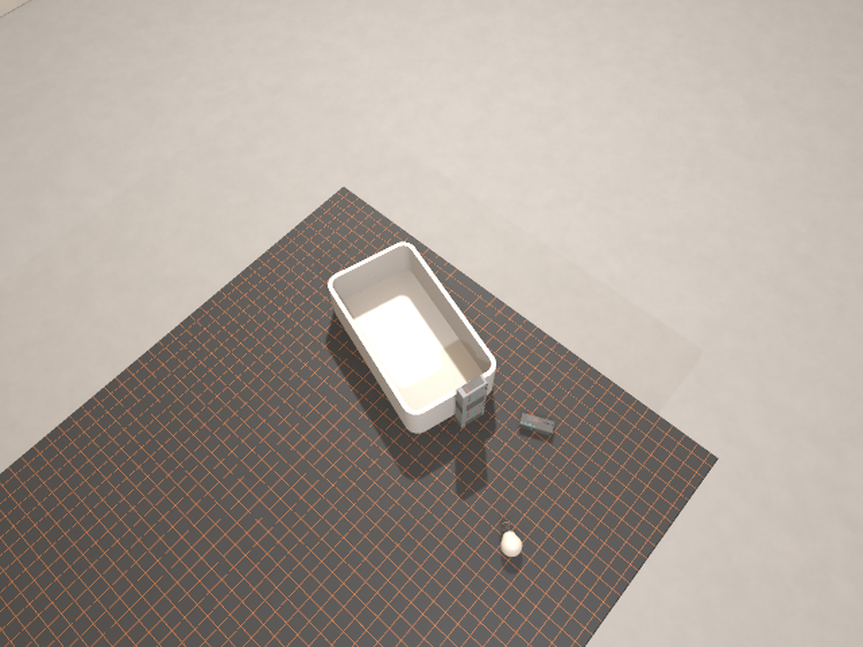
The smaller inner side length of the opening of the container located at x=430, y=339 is 5.6 in.
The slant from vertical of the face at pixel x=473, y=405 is 0°.
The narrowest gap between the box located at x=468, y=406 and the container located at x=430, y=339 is 0.3 in.
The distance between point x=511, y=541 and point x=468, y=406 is 7.7 in.
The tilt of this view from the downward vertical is 29°.
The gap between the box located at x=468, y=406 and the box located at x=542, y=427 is 2.2 in.
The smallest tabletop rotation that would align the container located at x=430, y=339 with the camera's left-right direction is 59°.
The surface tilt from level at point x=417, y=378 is 0°.
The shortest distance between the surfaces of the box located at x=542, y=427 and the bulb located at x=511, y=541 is 5.8 in.
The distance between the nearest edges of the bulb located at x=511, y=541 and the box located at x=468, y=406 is 6.2 in.
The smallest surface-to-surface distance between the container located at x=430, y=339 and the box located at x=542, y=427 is 2.4 in.
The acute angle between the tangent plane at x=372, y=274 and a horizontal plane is 90°.
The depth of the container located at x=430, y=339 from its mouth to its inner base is 2.8 in.
